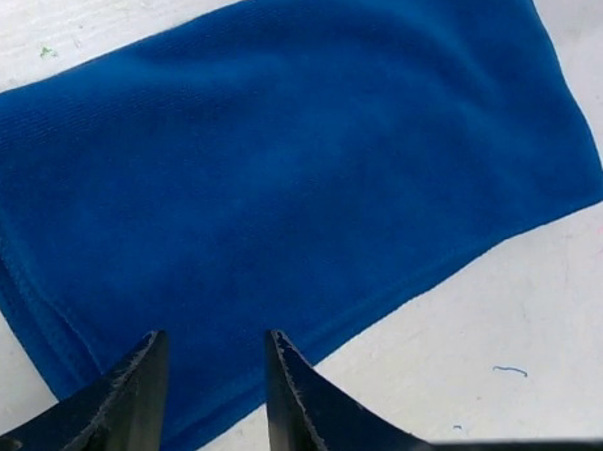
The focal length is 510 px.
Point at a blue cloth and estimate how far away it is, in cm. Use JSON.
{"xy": [293, 158], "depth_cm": 22.8}
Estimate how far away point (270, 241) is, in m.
0.228
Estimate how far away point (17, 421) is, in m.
0.199
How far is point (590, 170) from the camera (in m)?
0.272
